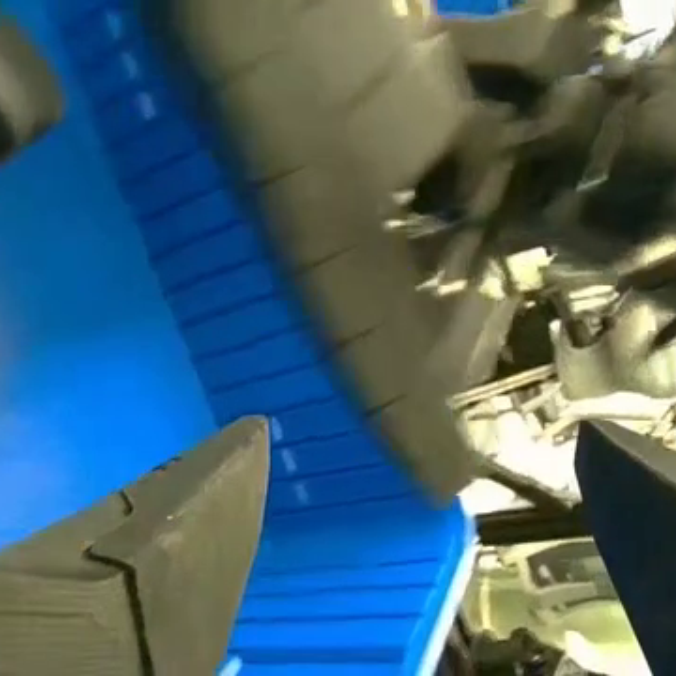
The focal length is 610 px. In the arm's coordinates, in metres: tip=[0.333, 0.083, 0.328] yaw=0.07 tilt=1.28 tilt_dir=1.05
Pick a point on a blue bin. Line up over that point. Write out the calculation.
Blue bin: at (42, 318)
Spot straight below the gripper: left of the picture
Gap right in the picture ≈ 0.090 m
Gap up in the picture ≈ 0.198 m
Picture right, in the arm's axes = (cos(yaw), sin(yaw)) = (cos(0.07), sin(0.07)) = (0.998, 0.070)
Picture up, in the arm's axes = (-sin(yaw), cos(yaw)) = (-0.070, 0.998)
Move = gap right × picture right + gap up × picture up = 0.090 × (0.998, 0.070) + 0.198 × (-0.070, 0.998) = (0.076, 0.204) m
New position = tip + move = (0.333, 0.083) + (0.076, 0.204) = (0.409, 0.287) m
Distance to move = √(0.076² + 0.204²) = 0.218 m
Already lined up (within 0.02 m)? 0.218 ≥ 0.02, so no
